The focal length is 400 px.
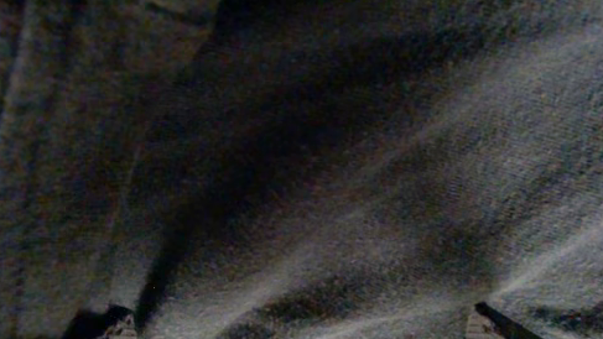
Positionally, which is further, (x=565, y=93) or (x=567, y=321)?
(x=567, y=321)

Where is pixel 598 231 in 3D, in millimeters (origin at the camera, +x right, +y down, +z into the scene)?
(67, 14, 88)

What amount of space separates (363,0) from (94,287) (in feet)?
0.253

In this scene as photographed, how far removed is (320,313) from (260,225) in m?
0.027

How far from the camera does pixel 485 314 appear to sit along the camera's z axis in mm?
85

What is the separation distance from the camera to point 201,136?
77 mm

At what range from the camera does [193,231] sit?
0.083m

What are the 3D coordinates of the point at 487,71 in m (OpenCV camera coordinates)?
(0.034, -0.018, 0.073)

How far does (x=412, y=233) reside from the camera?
0.087 meters

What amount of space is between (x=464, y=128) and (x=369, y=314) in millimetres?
47

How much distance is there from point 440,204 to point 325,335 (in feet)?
0.137

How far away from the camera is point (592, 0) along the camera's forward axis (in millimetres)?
70

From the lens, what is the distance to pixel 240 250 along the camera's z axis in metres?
0.083

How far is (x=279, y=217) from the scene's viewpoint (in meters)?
0.081

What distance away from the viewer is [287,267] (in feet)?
0.290

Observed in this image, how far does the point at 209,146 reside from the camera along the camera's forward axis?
7.8 centimetres

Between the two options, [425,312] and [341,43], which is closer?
[341,43]

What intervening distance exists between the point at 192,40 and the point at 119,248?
0.151 feet

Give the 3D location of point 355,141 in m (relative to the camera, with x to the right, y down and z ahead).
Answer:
(0.010, -0.005, 0.076)
